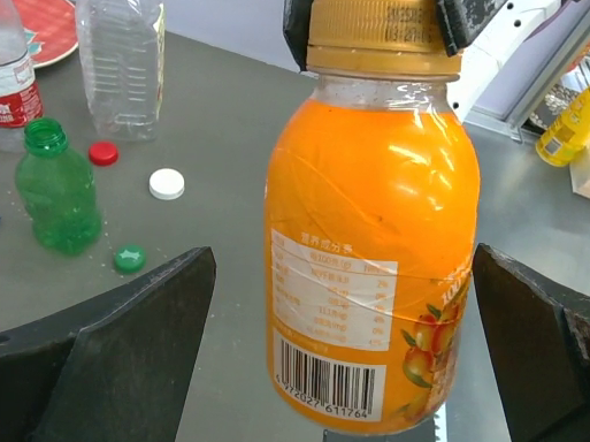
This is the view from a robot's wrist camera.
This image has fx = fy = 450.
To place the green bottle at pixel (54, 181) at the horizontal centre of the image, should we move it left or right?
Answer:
right
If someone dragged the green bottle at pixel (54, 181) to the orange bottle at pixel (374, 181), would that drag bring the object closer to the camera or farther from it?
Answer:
closer
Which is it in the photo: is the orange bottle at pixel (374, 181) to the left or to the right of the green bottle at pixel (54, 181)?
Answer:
right
